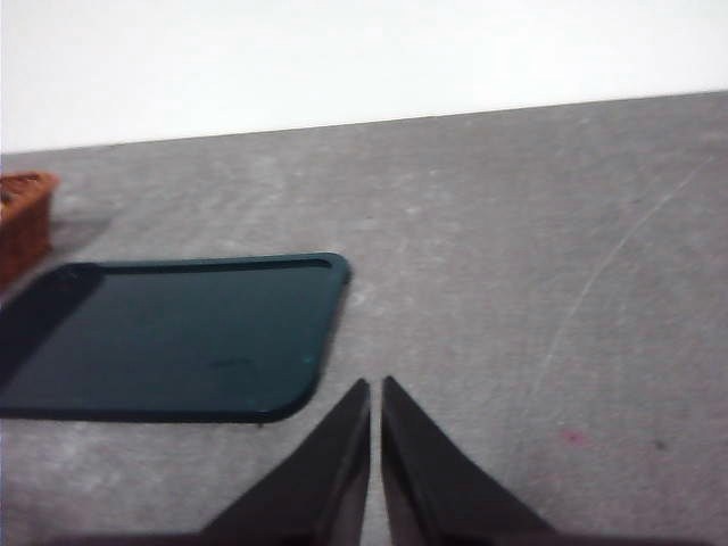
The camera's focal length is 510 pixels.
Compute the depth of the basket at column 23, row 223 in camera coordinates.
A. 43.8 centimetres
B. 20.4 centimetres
A. 43.8 centimetres
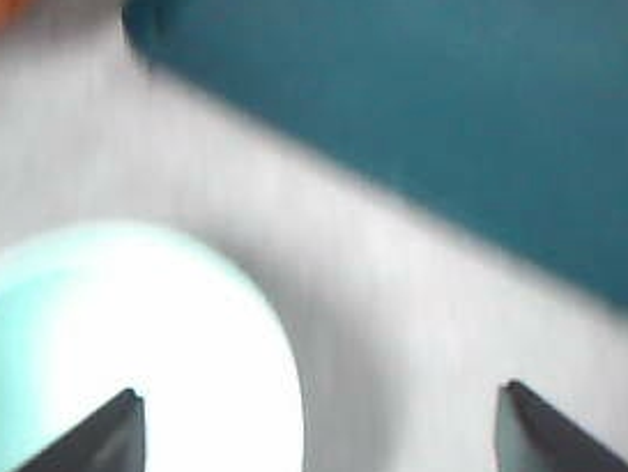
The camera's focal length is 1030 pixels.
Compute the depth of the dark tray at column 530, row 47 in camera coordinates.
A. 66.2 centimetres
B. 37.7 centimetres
B. 37.7 centimetres
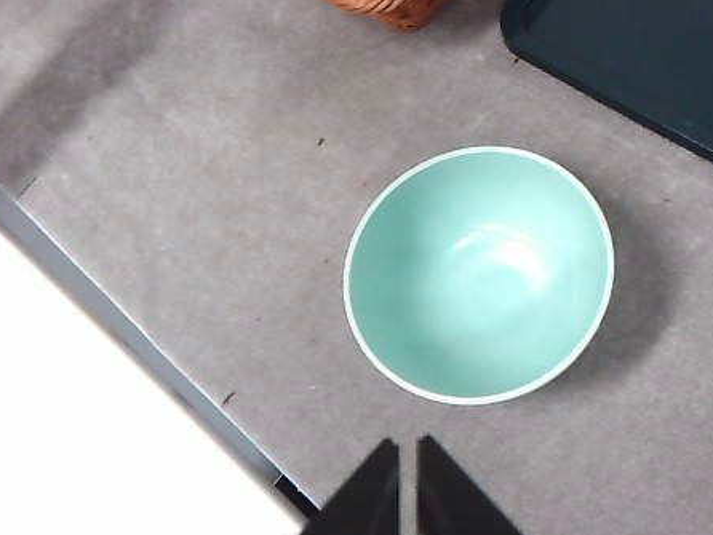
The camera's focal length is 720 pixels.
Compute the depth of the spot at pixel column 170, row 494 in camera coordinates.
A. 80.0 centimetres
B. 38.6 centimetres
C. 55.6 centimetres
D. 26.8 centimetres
B. 38.6 centimetres
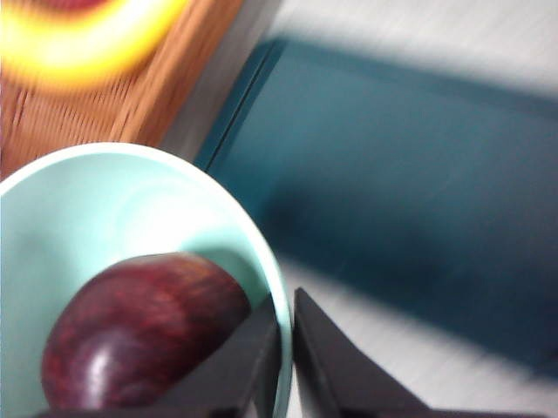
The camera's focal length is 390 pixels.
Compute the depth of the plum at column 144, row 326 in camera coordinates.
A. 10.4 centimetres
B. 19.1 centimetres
A. 10.4 centimetres
